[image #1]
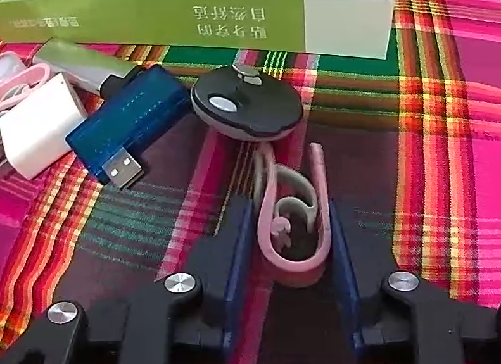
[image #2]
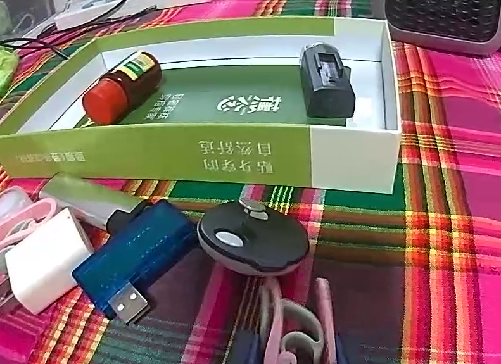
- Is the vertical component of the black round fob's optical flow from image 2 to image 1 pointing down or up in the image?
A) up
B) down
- A
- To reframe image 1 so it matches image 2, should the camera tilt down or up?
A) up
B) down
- A
